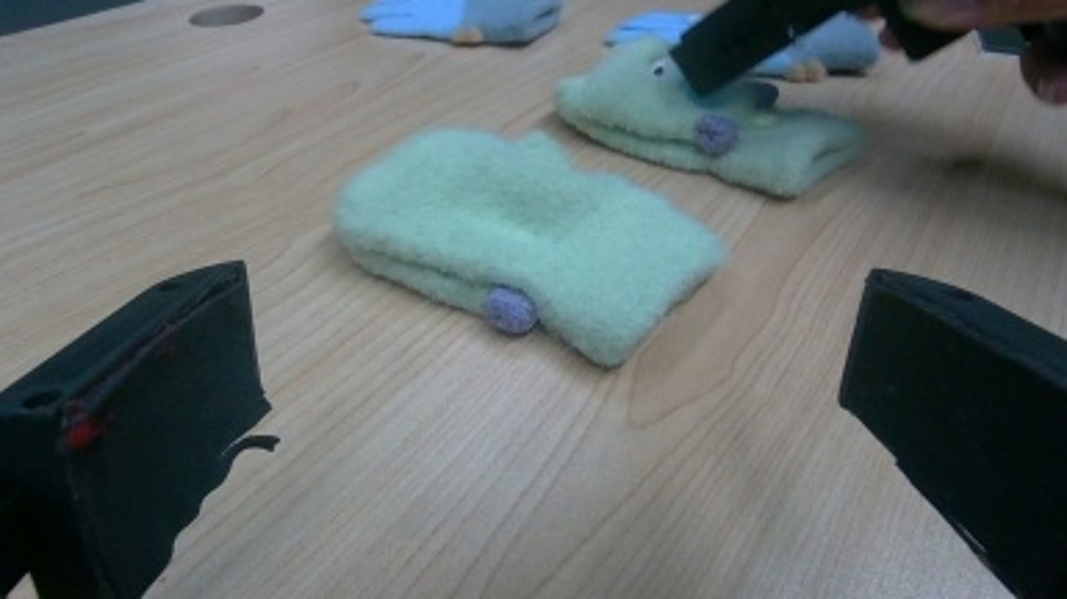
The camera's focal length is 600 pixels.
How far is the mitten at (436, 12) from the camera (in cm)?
40.2
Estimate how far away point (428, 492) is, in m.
0.14
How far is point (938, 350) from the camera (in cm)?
7.3
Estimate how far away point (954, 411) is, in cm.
7.1
